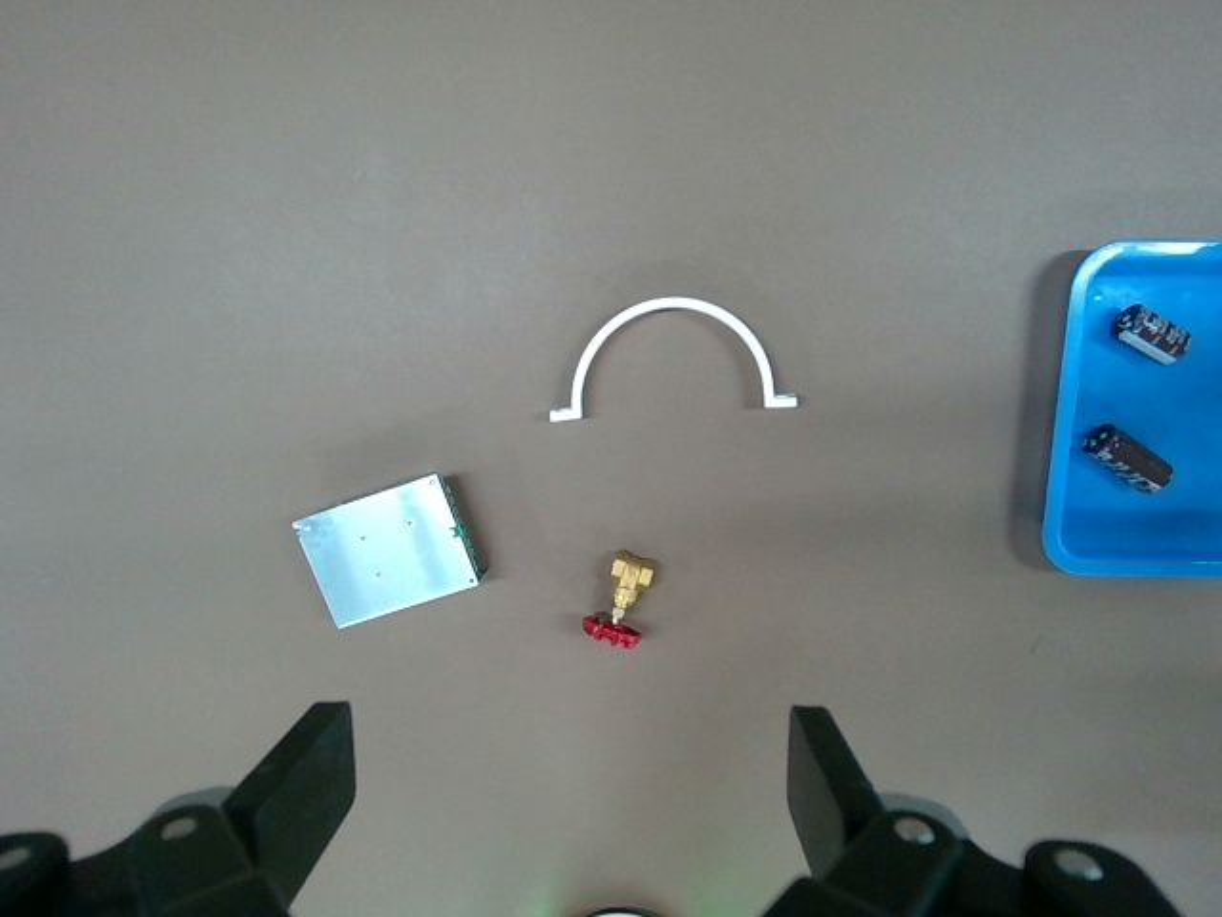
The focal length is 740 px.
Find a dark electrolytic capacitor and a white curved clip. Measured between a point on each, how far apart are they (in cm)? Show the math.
Dark electrolytic capacitor: at (1110, 444), depth ≈ 58.1 cm
White curved clip: at (669, 304), depth ≈ 58.2 cm
Difference in the image plane ≈ 36.7 cm
Depth difference = 58.2 - 58.1 = 0.1 cm
Straight-line distance = sqrt(difference in the image plane^2 + depth difference^2) = sqrt(36.7^2 + 0.1^2) = 36.7 cm
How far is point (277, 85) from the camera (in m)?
0.58
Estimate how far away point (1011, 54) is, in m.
0.56
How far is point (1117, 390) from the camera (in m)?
0.60
